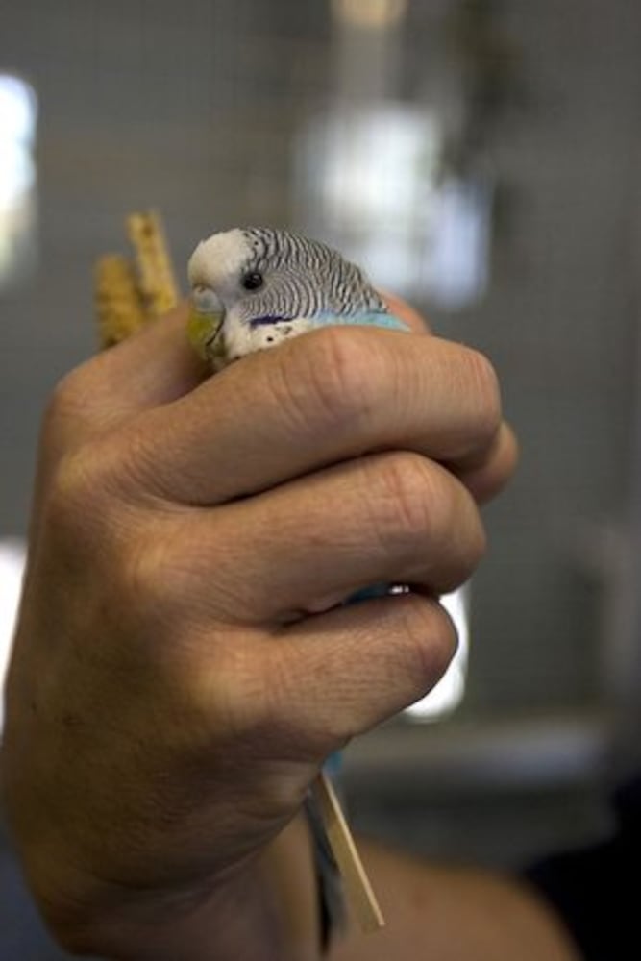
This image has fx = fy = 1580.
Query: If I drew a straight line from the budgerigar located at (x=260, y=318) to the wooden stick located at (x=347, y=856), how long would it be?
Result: 0.114 m
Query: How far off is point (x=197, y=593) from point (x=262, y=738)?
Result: 0.033 m
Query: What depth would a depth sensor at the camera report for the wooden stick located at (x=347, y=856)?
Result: 0.331 m
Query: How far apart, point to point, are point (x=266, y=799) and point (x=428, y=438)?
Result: 0.083 m
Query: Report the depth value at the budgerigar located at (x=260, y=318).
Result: 0.323 m
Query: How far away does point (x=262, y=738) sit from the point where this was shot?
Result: 0.318 m
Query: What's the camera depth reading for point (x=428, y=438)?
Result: 0.328 m
